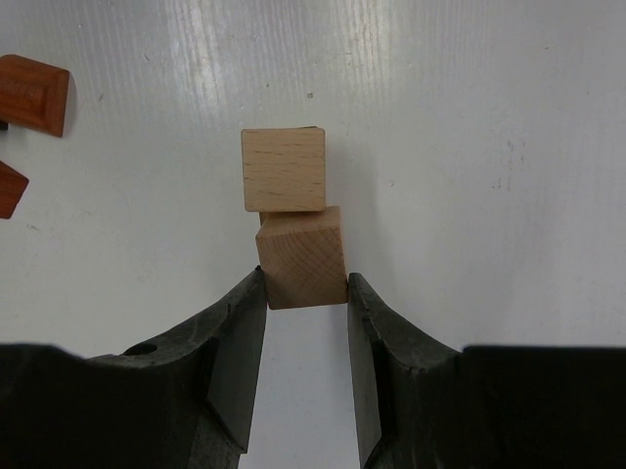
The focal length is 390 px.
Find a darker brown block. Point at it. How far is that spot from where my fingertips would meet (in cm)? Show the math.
Where the fingertips would meet: at (307, 280), depth ≈ 14.9 cm
Darker brown block: at (33, 87), depth ≈ 18.9 cm
Forward = object depth - fingertip depth = 18.9 - 14.9 = 4.0 cm
Right of the fingertips ≈ -13.7 cm
Down from the fingertips ≈ -9.0 cm
Total distance = √(forward² + right² + down²) = √(4.0² + (-13.7)² + (-9.0)²) = 16.9 cm
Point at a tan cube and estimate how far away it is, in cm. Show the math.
Location: (300, 244)
Edge pixels: (296, 213), (306, 306)
Apparent span = √((306 - 296)² + (306 - 213)²) = 94 px
True span ≈ 3.5 cm
Distance from the camera = focal length × true span / apparent span = 390 × 3.5 / 94 = 14.5 cm
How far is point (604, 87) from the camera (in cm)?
19.6
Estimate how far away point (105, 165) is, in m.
0.213
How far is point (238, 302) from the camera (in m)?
0.107
